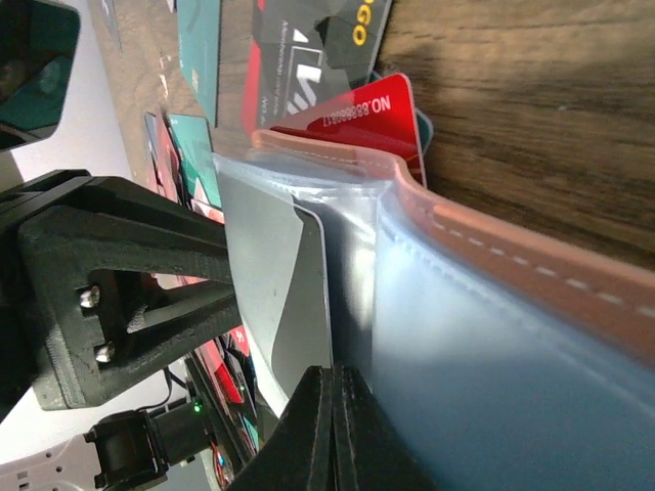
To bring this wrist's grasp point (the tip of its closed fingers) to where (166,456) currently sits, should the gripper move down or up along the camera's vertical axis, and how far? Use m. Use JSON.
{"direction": "down", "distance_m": 0.217}

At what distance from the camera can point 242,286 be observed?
4.89 inches

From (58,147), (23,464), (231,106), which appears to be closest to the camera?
(231,106)

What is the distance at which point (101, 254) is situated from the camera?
11.8cm

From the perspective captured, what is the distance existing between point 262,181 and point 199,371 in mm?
511

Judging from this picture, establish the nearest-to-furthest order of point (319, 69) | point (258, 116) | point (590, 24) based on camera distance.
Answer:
point (590, 24), point (319, 69), point (258, 116)

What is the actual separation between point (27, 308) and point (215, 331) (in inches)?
2.24

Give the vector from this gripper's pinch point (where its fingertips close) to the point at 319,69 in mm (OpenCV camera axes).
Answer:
(-3, -81, 9)

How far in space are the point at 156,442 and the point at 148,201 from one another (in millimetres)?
431

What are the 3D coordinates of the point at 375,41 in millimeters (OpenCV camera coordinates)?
(11, -44, 85)

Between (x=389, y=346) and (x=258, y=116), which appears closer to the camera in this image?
(x=389, y=346)

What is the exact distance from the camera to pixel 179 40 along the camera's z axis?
0.675 feet

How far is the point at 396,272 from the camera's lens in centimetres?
6.8

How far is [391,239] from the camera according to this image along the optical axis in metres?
0.068

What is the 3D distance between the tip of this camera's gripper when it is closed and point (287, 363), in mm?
19

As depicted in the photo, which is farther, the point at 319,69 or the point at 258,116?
the point at 258,116

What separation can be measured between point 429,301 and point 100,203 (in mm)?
132

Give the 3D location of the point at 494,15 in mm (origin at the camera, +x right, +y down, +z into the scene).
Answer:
(27, -36, 62)

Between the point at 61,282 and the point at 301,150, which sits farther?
the point at 61,282

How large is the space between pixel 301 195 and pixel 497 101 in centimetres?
3.9

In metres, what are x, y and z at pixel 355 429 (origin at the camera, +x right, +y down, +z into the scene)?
(0.005, 0.030, 0.065)

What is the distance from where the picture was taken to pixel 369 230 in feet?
0.235

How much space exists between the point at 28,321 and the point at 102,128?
0.575m

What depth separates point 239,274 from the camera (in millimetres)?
122

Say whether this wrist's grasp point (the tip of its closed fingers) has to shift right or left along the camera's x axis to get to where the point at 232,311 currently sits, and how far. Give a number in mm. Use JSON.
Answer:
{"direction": "left", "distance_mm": 35}

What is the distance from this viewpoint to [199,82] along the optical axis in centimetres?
19.8

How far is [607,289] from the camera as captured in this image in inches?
1.81
